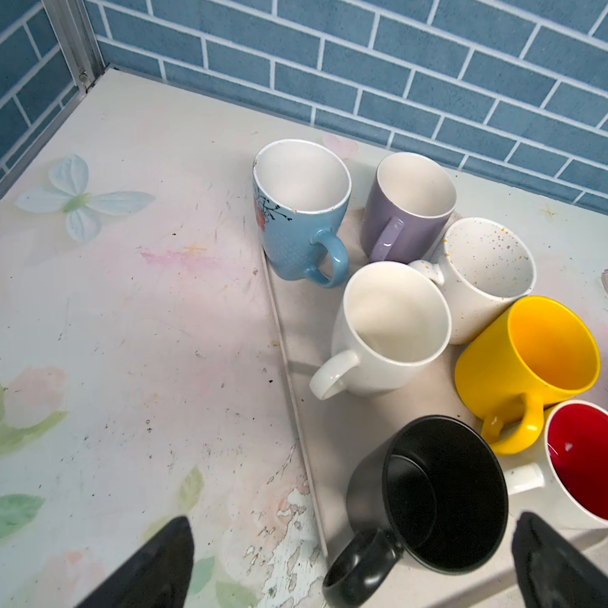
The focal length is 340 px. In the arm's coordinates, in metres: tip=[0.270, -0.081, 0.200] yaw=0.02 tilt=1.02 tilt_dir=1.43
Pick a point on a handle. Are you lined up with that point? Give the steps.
Handle: at (362, 566)
Where the gripper would land, going straight down: (285, 530)
Gap right in the picture ~ 0.039 m
Gap up in the picture ~ -0.018 m
Picture right, in the arm's axes = (cos(yaw), sin(yaw)) = (cos(0.02), sin(0.02)) = (1.000, 0.020)
Picture up, in the arm's axes = (-sin(yaw), cos(yaw)) = (-0.020, 1.000)
Move = gap right * picture right + gap up * picture up = 0.039 * (1.000, 0.020) + (-0.018) * (-0.020, 1.000) = (0.039, -0.017) m
New position = tip + move = (0.270, -0.081) + (0.039, -0.017) = (0.309, -0.098) m
Length of the move = sqrt(0.039**2 + (-0.017)**2) = 0.043 m
Lined up (within 0.02 m)? 0.043 >= 0.02, so no
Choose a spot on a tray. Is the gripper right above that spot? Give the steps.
Tray: at (345, 425)
Where the gripper would land, going straight down: (285, 530)
Gap right in the picture ~ 0.046 m
Gap up in the picture ~ 0.076 m
Picture right, in the arm's axes = (cos(yaw), sin(yaw)) = (cos(0.02), sin(0.02)) = (1.000, 0.020)
Picture up, in the arm's axes = (-sin(yaw), cos(yaw)) = (-0.020, 1.000)
Move = gap right * picture right + gap up * picture up = 0.046 * (1.000, 0.020) + 0.076 * (-0.020, 1.000) = (0.044, 0.077) m
New position = tip + move = (0.270, -0.081) + (0.044, 0.077) = (0.314, -0.004) m
Length of the move = sqrt(0.044**2 + 0.077**2) = 0.089 m
Lined up (within 0.02 m)? 0.089 >= 0.02, so no
